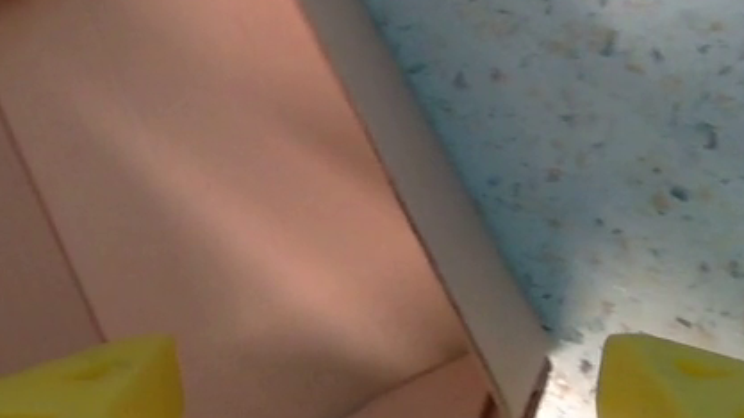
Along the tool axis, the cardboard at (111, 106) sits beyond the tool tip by 8.0 cm.
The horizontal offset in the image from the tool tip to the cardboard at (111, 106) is 6.5 cm to the left.
